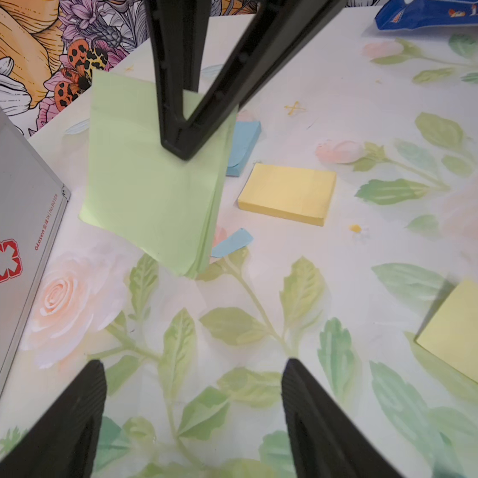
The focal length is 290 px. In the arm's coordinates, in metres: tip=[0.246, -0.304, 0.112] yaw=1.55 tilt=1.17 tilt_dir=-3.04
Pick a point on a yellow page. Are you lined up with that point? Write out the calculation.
Yellow page: pixel (470, 322)
Where the gripper would land if it went straight down: (248, 418)
Offset right in the picture ≈ 0.141 m
Offset up in the picture ≈ 0.041 m
Picture right, in the arm's axes = (cos(yaw), sin(yaw)) = (cos(1.55), sin(1.55)) = (0.021, 1.000)
Picture up, in the arm's axes = (-sin(yaw), cos(yaw)) = (-1.000, 0.021)
Move = offset right × picture right + offset up × picture up = 0.141 × (0.021, 1.000) + 0.041 × (-1.000, 0.021) = (-0.038, 0.142) m
Goal = tip + move = (0.246, -0.304) + (-0.038, 0.142) = (0.208, -0.162) m
Length of the move = √((-0.038)² + 0.142²) = 0.147 m
Lined up (within 0.02 m)? 0.147 ≥ 0.02, so no
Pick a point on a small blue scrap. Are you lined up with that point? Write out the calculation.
Small blue scrap: pixel (240, 152)
Where the gripper would land if it went straight down: (248, 418)
Offset right in the picture ≈ 0.018 m, ignoring height (the point only appears left of the landing spot because of the viewpoint)
Offset up in the picture ≈ 0.227 m
Picture right, in the arm's axes = (cos(yaw), sin(yaw)) = (cos(1.55), sin(1.55)) = (0.021, 1.000)
Picture up, in the arm's axes = (-sin(yaw), cos(yaw)) = (-1.000, 0.021)
Move = offset right × picture right + offset up × picture up = 0.018 × (0.021, 1.000) + 0.227 × (-1.000, 0.021) = (-0.227, 0.023) m
Goal = tip + move = (0.246, -0.304) + (-0.227, 0.023) = (0.019, -0.281) m
Length of the move = √((-0.227)² + 0.023²) = 0.228 m
Lined up (within 0.02 m)? 0.228 ≥ 0.02, so no
